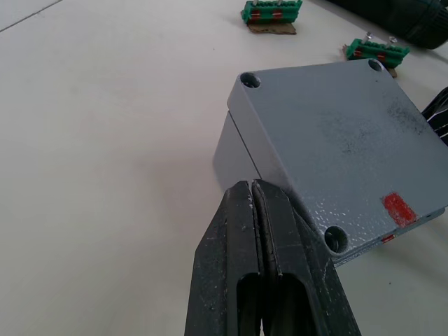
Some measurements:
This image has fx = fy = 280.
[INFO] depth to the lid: 4.0 in
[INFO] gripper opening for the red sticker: 0.5 in
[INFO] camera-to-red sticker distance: 3.7 in
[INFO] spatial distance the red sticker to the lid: 1.3 in
